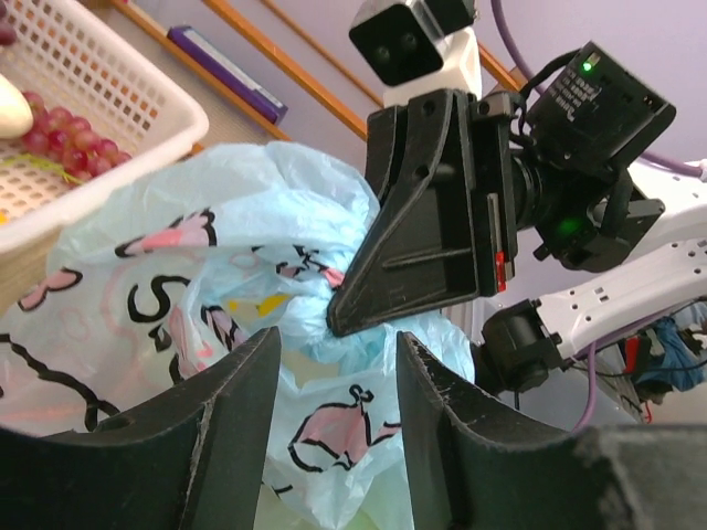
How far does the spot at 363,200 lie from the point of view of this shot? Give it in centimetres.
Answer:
19.5 centimetres
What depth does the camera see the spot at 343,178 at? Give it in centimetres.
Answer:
19.7 centimetres
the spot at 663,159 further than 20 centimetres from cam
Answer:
yes
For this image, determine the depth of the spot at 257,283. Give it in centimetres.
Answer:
18.3 centimetres
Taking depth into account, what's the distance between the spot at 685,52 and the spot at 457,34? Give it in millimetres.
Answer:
483 millimetres
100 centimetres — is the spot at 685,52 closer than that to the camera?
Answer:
yes
